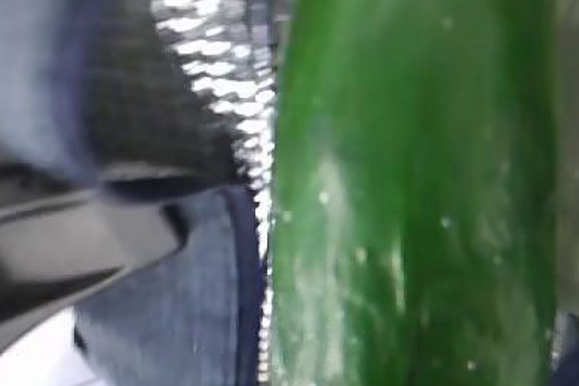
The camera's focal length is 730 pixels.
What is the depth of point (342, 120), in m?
0.09
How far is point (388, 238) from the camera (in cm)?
8.9
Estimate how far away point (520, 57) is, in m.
0.09
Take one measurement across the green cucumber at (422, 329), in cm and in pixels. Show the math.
Real span ≈ 3.9 cm
Endpoints: (270, 324), (550, 335)
Span in the image = √((550 - 270)² + (335 - 324)²) = 280 px
